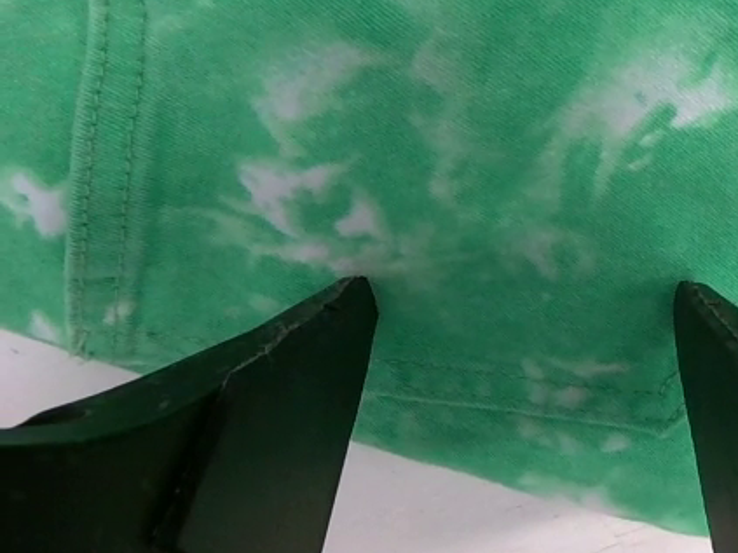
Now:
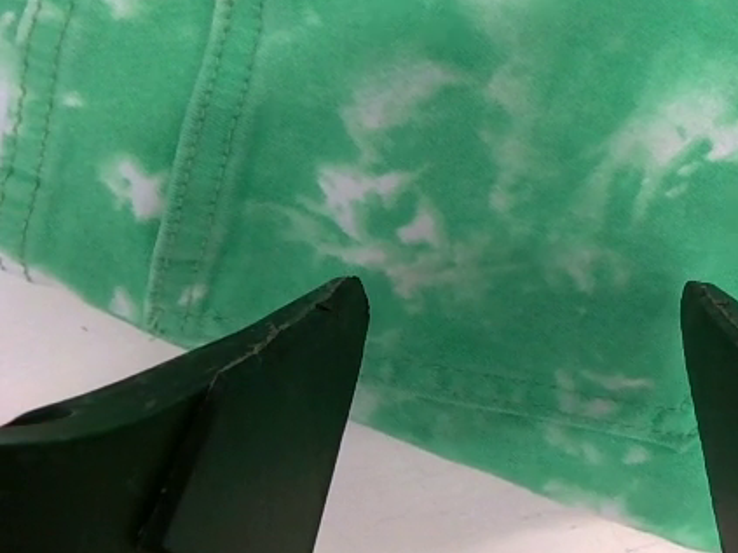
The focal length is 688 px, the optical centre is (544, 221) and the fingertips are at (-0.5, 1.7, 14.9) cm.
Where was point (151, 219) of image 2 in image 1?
[59, 235]
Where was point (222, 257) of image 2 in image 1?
[144, 270]
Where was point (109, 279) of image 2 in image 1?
[23, 303]
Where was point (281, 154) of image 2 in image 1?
[193, 153]
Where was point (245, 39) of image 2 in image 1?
[130, 28]
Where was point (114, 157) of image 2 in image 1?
[5, 172]
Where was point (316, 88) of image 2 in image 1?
[220, 78]
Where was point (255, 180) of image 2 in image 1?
[168, 184]
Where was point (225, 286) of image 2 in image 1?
[154, 300]
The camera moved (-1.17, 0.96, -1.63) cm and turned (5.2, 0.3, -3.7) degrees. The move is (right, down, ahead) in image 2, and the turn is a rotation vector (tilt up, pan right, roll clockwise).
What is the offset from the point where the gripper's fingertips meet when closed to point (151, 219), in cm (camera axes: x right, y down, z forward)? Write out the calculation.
In image 1: (59, 235)
Lens distortion: small
Corrected for the turn = (59, 235) rotated by (-5.2, -0.3, 3.7) degrees = (50, 266)
Shift in x = 50 − 151 = -101 px
Pixels from centre = 50 − 544 = -494 px
Depth = (focal length × move right − pixels from centre × move ahead) / shift = (688 × (-1.17) − (-494) × (-1.63)) / (-101) = (-804.96 − 805.22) / (-101) = -1610.18 / (-101) = 15.9 cm
Right of the camera = (x − centre x) × depth / focal length = (151 − 544) × 15.9 / 688 = -9.1 cm
Down from the camera = (y − centre y) × depth / focal length = (219 − 221) × 15.9 / 688 = 0.0 cm
From the fingertips = (right, down, depth) − fingertips = (-9.1, 0.0, 15.9) − (-0.5, 1.7, 14.9) = (-8.6, -1.7, 1.0) cm
Between the fingers? no
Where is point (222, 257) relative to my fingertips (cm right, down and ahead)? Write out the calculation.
In image 1: (144, 270)
Lens distortion: small
Corrected for the turn = (144, 270) rotated by (-5.2, -0.3, 3.7) degrees = (131, 307)
Shift in x = 131 − 222 = -91 px
Pixels from centre = 131 − 544 = -413 px
Depth = (focal length × move right − pixels from centre × move ahead) / shift = (688 × (-1.17) − (-413) × (-1.63)) / (-91) = (-804.96 − 673.19) / (-91) = -1478.15 / (-91) = 16.2 cm
Right of the camera = (x − centre x) × depth / focal length = (222 − 544) × 16.2 / 688 = -7.6 cm
Down from the camera = (y − centre y) × depth / focal length = (257 − 221) × 16.2 / 688 = 0.8 cm
From the fingertips = (right, down, depth) − fingertips = (-7.6, 0.8, 16.2) − (-0.5, 1.7, 14.9) = (-7.1, -0.9, 1.3) cm
Between the fingers? no
